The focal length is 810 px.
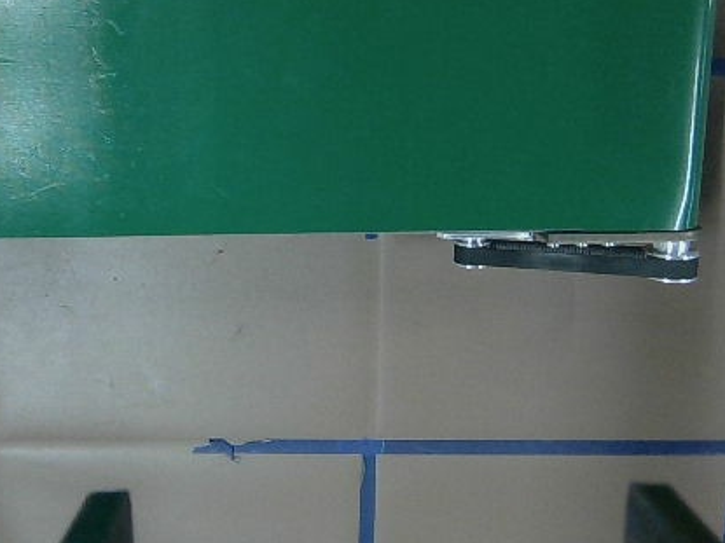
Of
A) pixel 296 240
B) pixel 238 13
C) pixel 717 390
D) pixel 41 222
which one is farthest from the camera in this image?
pixel 717 390

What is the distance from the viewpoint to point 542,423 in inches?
20.73

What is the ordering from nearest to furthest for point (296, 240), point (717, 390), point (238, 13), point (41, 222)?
point (238, 13) → point (41, 222) → point (296, 240) → point (717, 390)

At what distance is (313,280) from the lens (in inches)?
19.46

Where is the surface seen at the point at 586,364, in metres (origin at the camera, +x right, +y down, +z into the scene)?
(0.139, 0.057, 0.516)

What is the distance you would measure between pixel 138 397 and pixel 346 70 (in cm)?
25.4

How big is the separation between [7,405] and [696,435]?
1.436ft

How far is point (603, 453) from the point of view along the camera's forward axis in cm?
53.4

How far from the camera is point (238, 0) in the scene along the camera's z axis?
37.8 centimetres

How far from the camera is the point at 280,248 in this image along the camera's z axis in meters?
0.488

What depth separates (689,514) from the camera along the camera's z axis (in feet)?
0.454

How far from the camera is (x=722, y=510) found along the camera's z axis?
1.801 ft

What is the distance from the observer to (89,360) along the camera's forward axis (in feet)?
1.655

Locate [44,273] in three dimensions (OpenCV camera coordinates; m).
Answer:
(-0.195, 0.001, 0.487)

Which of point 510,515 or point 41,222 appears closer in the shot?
point 41,222

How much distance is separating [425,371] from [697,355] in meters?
0.169

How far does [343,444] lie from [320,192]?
0.630 ft

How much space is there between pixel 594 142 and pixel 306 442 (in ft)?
0.854

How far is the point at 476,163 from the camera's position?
406 mm

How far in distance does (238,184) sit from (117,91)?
75 millimetres

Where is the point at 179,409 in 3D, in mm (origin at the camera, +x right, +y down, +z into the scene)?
(-117, 87, 516)

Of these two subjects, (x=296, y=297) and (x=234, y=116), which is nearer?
(x=234, y=116)

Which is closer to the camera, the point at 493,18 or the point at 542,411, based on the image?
the point at 493,18
